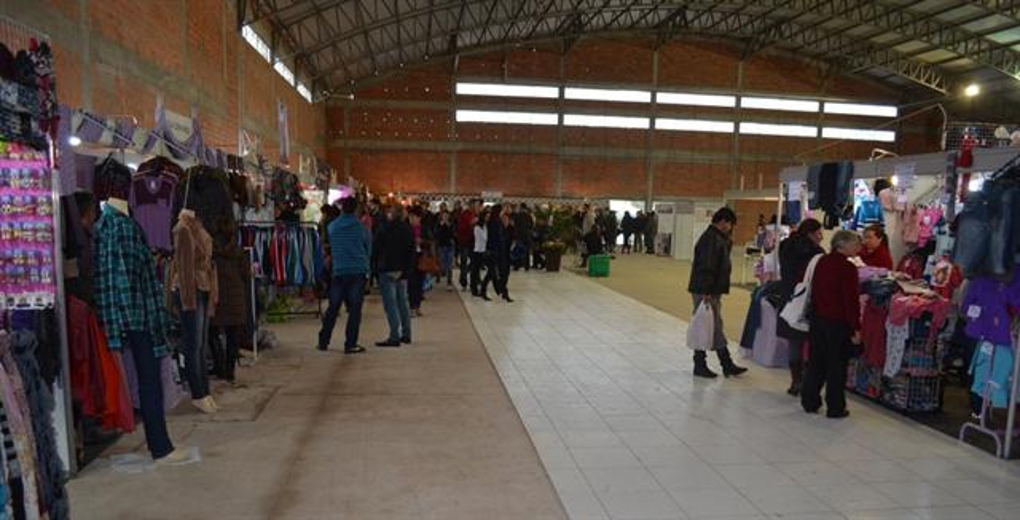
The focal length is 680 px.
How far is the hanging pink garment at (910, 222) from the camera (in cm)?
610.2
